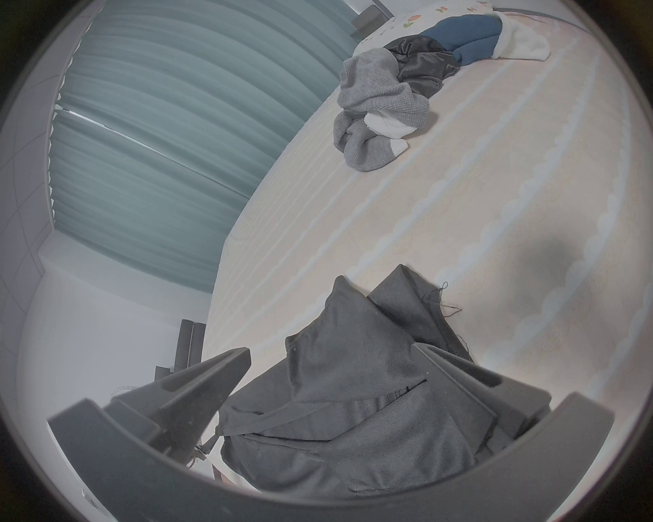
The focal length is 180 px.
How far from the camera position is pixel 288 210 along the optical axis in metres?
0.476

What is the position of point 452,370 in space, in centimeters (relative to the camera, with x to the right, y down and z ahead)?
(5.2, 4.5, 5.5)

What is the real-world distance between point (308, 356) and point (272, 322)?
5.50 inches

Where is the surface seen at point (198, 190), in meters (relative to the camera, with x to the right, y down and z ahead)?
(-1.104, -0.609, 1.255)

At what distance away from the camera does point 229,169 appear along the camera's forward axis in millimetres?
1218

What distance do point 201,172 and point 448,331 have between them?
1.713 m

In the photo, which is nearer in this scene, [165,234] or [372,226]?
[372,226]

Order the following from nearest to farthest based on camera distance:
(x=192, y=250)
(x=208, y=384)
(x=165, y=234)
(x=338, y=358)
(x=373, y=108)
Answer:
(x=208, y=384), (x=338, y=358), (x=373, y=108), (x=165, y=234), (x=192, y=250)

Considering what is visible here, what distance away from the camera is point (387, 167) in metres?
0.242

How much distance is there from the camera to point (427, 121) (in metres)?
0.208

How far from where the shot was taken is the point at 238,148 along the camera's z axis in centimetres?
112.7

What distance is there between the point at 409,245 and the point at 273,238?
0.392 m

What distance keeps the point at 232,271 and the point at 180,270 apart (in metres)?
1.686

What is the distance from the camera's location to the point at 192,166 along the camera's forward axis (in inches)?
43.16

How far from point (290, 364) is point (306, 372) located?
0.100 feet

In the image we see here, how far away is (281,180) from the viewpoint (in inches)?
27.00

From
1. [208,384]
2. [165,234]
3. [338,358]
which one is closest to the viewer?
[208,384]

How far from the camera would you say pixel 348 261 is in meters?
0.236

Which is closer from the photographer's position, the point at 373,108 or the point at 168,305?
the point at 373,108

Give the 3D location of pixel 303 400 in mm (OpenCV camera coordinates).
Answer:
(-29, 173, 184)

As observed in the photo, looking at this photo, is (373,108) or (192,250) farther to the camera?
(192,250)

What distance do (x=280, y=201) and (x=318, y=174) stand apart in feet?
0.670

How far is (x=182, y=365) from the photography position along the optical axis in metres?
1.446
